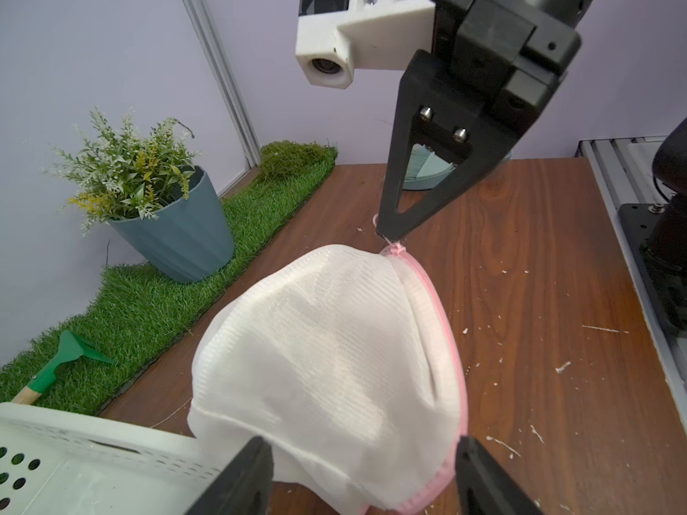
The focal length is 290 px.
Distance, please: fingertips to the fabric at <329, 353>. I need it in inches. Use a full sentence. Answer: The straight-line distance between the gripper tips and the fabric at <329, 353> is 2.2 inches.
